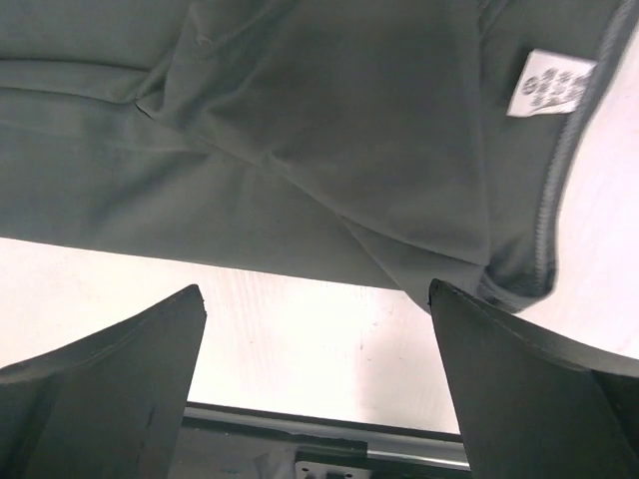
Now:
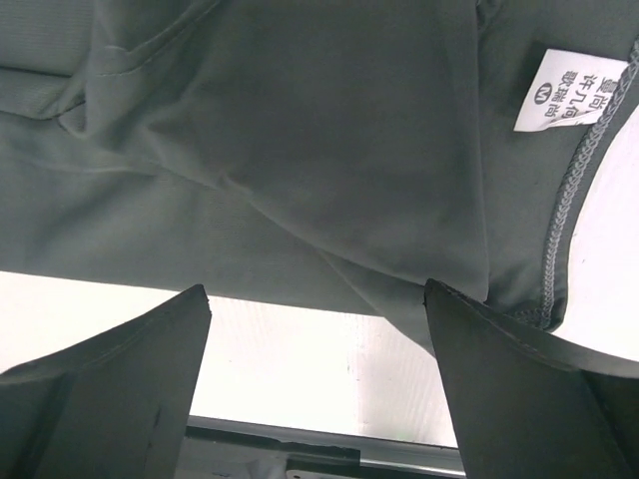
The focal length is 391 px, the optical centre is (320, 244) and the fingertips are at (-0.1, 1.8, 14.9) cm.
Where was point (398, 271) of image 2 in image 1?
[413, 239]
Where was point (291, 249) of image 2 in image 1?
[318, 223]
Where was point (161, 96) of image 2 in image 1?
[224, 84]
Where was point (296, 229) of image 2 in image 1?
[327, 200]
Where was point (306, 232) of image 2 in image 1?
[335, 203]
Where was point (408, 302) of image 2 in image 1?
[421, 271]
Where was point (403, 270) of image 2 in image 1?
[418, 239]
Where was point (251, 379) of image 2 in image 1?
[267, 362]
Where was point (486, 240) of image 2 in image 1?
[487, 216]
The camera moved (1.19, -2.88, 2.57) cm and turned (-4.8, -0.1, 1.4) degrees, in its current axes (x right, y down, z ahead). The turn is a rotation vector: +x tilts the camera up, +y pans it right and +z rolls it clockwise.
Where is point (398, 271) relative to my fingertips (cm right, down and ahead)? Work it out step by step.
In image 1: (413, 239)
Lens distortion: small
With the camera's turn undone = (413, 239) rotated by (4.8, 0.1, -1.4) degrees = (414, 204)
Disparity in y = 204 - 271 = -67 px
Pixels from centre = 204 - 244 = -40 px
Depth = (focal length * move down - pixels from centre * move ahead) / disparity = (391 * (-2.88) - (-40) * 2.57) / (-67) = (-1126.08 - (-102.8)) / (-67) = -1023.28 / (-67) = 15.3 cm
Right of the camera = (x - centre x) * depth / focal length = (398 - 320) * 15.3 / 391 = 3.1 cm
Down from the camera = (y - centre y) * depth / focal length = (271 - 244) * 15.3 / 391 = 1.1 cm
Offset = (right, down, depth) - fingertips = (3.1, 1.1, 15.3) - (-0.1, 1.8, 14.9) = (3.2, -0.7, 0.4) cm
Would closing now pinch that exact spot? maybe
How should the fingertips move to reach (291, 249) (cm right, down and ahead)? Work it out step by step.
In image 1: (318, 223)
Lens distortion: small
With the camera's turn undone = (318, 223) rotated by (4.8, 0.1, -1.4) degrees = (318, 190)
Disparity in y = 190 - 249 = -59 px
Pixels from centre = 190 - 244 = -54 px
Depth = (focal length * move down - pixels from centre * move ahead) / disparity = (391 * (-2.88) - (-54) * 2.57) / (-59) = (-1126.08 - (-138.78)) / (-59) = -987.3 / (-59) = 16.7 cm
Right of the camera = (x - centre x) * depth / focal length = (291 - 320) * 16.7 / 391 = -1.2 cm
Down from the camera = (y - centre y) * depth / focal length = (249 - 244) * 16.7 / 391 = 0.2 cm
Offset = (right, down, depth) - fingertips = (-1.2, 0.2, 16.7) - (-0.1, 1.8, 14.9) = (-1.1, -1.6, 1.8) cm
Would closing now pinch that exact spot? no
